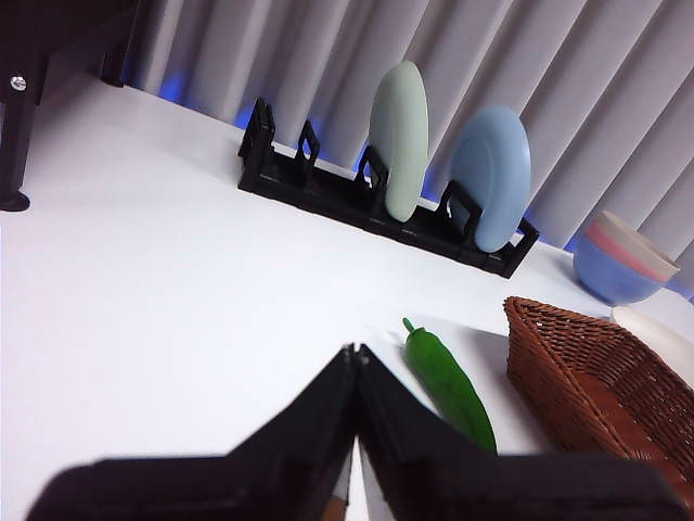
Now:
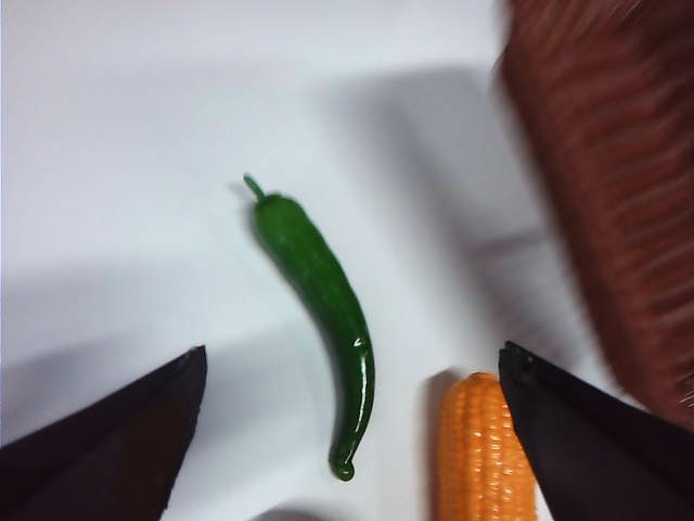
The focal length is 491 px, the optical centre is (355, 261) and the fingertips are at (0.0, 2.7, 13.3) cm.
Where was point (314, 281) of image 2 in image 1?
[448, 383]
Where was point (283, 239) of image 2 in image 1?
[426, 355]
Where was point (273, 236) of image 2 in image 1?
[419, 352]
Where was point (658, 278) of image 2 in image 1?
out of view
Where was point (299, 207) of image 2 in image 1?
[437, 339]
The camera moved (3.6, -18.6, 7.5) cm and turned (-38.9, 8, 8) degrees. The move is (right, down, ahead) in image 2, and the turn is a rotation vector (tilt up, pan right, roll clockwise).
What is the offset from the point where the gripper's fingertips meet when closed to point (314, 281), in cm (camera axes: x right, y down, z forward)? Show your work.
Match in image 1: (448, 383)
Lens distortion: small
Without the rotation = (448, 383) rotated by (38.9, -8, -8) degrees = (372, 23)
Shift in y = 23 − 281 = -258 px
Pixels from centre = 23 − 261 = -238 px
Depth = (focal length × move down − pixels from centre × move ahead) ÷ shift = (491 × (-18.6) − (-238) × 7.5) ÷ (-258) = (-9132.6 − (-1785)) ÷ (-258) = -7347.6 ÷ (-258) = 28.5 cm
Right of the camera = (x − centre x) × depth ÷ focal length = (314 − 355) × 28.5 ÷ 491 = -2.4 cm
Down from the camera = (y − centre y) × depth ÷ focal length = (281 − 261) × 28.5 ÷ 491 = 1.2 cm
Offset = (right, down, depth) − fingertips = (-2.4, 1.2, 28.5) − (0.0, 2.7, 13.3) = (-2.4, -1.5, 15.2) cm
Would the fingertips close on that exact spot? no
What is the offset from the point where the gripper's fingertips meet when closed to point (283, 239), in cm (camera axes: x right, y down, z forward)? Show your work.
Match in image 1: (426, 355)
Lens distortion: small
Without the rotation = (426, 355) rotated by (38.9, -8, -8) degrees = (346, -7)
Shift in y = -7 − 239 = -246 px
Pixels from centre = -7 − 261 = -268 px
Depth = (focal length × move down − pixels from centre × move ahead) ÷ shift = (491 × (-18.6) − (-268) × 7.5) ÷ (-246) = (-9132.6 − (-2010)) ÷ (-246) = -7122.6 ÷ (-246) = 29.0 cm
Right of the camera = (x − centre x) × depth ÷ focal length = (283 − 355) × 29.0 ÷ 491 = -4.3 cm
Down from the camera = (y − centre y) × depth ÷ focal length = (239 − 261) × 29.0 ÷ 491 = -1.3 cm
Offset = (right, down, depth) − fingertips = (-4.3, -1.3, 29.0) − (0.0, 2.7, 13.3) = (-4.3, -4.0, 15.7) cm
Would the fingertips close on that exact spot? no
